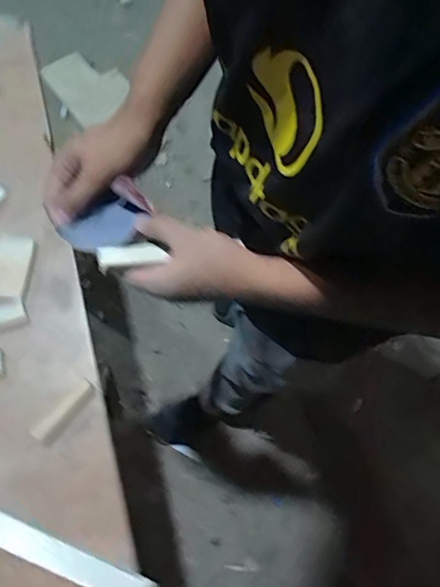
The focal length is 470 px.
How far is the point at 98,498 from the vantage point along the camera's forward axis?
0.606 metres

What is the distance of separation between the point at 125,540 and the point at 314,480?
83.3 centimetres

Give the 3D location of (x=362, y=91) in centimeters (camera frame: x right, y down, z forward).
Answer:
(7.2, -10.1, 23.5)

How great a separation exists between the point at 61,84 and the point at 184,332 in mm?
950

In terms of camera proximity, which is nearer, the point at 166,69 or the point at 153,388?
the point at 166,69

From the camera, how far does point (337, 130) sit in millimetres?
257

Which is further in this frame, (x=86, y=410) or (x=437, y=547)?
(x=437, y=547)

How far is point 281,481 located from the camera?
1.305 m

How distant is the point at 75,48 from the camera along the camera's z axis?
5.328 ft

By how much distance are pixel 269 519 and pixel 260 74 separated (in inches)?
48.15

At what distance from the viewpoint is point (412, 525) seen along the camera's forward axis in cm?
123.5

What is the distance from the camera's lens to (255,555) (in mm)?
1232

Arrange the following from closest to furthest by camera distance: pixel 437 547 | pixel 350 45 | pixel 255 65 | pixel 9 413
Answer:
pixel 350 45
pixel 255 65
pixel 9 413
pixel 437 547

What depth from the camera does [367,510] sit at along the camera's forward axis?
1.264m

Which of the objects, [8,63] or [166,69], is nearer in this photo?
[166,69]

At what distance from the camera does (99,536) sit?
58.9cm

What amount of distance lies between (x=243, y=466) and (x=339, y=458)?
0.272m

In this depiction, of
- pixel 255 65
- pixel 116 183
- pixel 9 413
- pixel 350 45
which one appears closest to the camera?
pixel 350 45

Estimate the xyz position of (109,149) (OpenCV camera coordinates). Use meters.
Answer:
(-0.099, -0.129, 0.419)

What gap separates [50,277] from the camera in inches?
26.74

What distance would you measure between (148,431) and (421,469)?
75.9 centimetres

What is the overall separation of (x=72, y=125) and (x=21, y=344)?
119.8 centimetres

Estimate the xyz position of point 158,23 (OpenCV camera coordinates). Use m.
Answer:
(-0.057, -0.253, 0.438)
